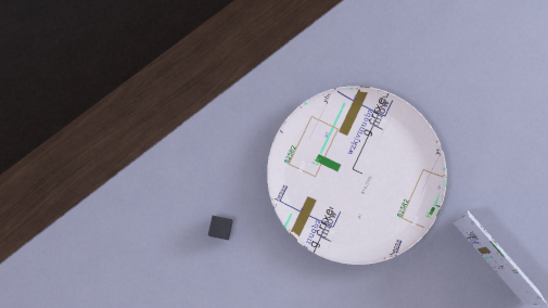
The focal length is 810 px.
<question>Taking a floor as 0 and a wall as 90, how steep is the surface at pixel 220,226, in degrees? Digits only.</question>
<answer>0</answer>
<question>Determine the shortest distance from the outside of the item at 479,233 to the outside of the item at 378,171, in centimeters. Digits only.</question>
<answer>2.3</answer>
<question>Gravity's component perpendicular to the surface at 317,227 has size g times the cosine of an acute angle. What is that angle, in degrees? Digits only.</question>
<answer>1</answer>
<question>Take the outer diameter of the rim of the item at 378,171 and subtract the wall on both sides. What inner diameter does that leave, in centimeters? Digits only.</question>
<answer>21.7</answer>
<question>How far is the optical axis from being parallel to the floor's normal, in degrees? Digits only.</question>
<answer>9</answer>
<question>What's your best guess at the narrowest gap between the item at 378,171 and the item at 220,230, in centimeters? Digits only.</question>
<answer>5.2</answer>
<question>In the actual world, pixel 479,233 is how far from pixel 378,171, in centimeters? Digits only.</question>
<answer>14.9</answer>
